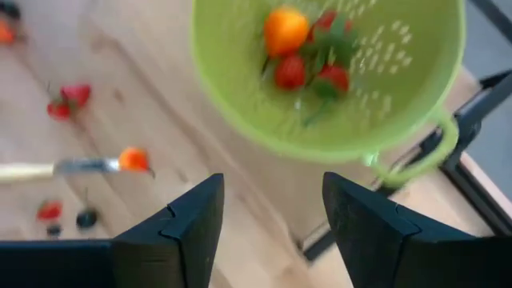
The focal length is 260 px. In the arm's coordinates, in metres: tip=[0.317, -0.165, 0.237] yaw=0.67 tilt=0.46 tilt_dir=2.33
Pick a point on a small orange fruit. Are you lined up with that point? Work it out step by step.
Small orange fruit: at (286, 24)
Going straight down, the gripper lands at: (269, 175)
Offset right in the picture ~ 0.009 m
Offset up in the picture ~ 0.106 m
Picture right, in the arm's axes = (cos(yaw), sin(yaw)) = (cos(0.67), sin(0.67)) = (0.784, 0.621)
Picture up, in the arm's axes = (-sin(yaw), cos(yaw)) = (-0.621, 0.784)
Move = offset right * picture right + offset up * picture up = 0.009 * (0.784, 0.621) + 0.106 * (-0.621, 0.784) = (-0.059, 0.089) m
Goal = tip + move = (0.317, -0.165) + (-0.059, 0.089) = (0.258, -0.076) m
Distance to move = sqrt((-0.059)**2 + 0.089**2) = 0.107 m
Lined up (within 0.02 m)? 0.107 >= 0.02, so no
